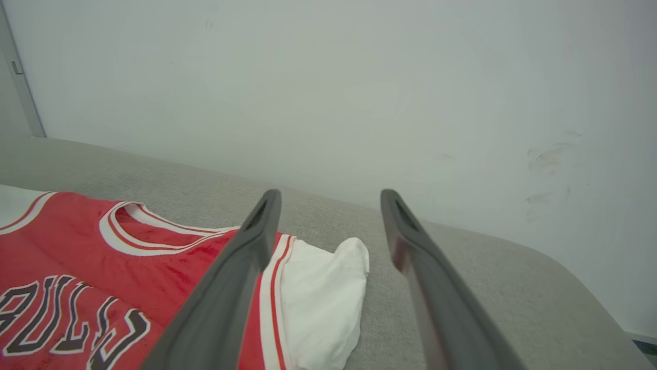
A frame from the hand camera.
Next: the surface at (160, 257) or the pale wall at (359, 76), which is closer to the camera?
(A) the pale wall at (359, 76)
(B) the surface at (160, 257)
B
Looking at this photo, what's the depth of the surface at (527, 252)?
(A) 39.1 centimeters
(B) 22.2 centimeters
A
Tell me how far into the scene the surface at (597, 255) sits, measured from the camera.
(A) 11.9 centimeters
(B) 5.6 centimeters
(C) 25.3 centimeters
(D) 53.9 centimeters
D
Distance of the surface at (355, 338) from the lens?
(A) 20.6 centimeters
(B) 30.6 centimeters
A
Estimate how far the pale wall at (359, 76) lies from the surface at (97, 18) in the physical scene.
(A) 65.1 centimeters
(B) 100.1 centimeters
A
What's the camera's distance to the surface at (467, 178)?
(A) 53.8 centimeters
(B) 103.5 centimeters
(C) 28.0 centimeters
A
